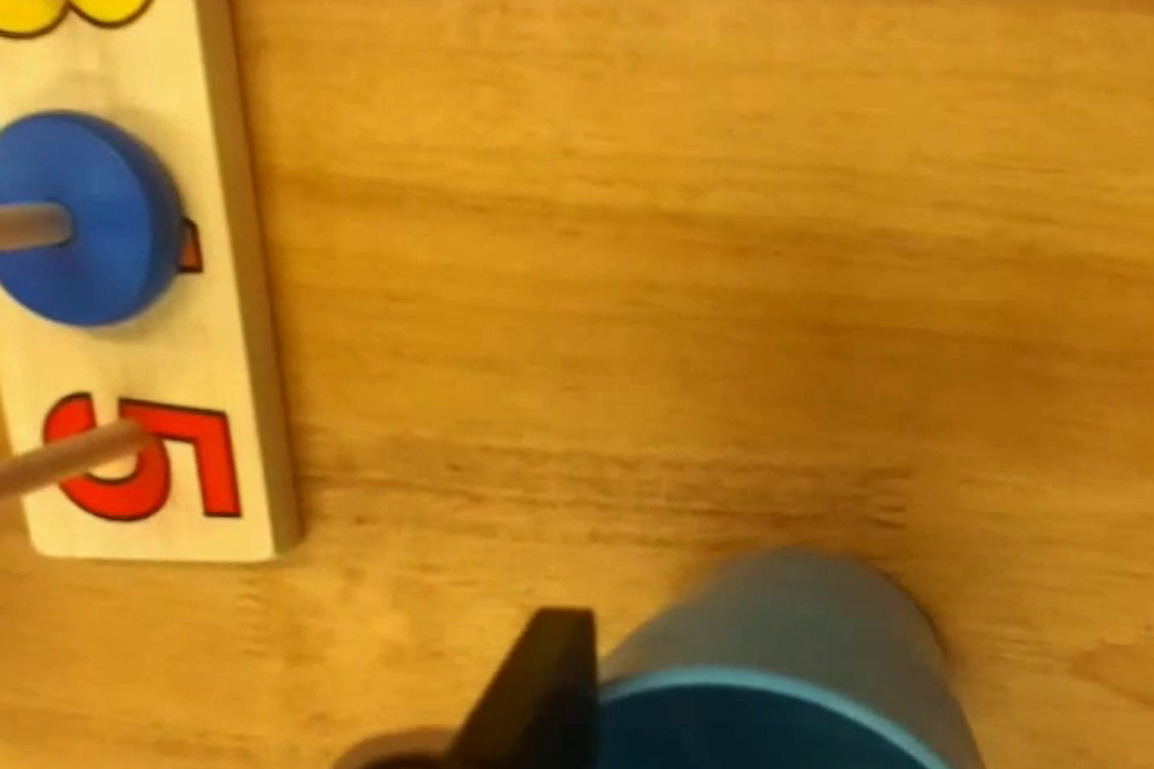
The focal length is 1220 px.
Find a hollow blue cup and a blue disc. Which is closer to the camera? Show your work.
Hollow blue cup: at (786, 761), depth ≈ 23.4 cm
Blue disc: at (65, 161), depth ≈ 21.2 cm
Depths: 21.2 < 23.4
Answer: blue disc
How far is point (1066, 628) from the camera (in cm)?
22.7
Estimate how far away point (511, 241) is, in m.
0.23
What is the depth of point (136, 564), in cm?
26.0
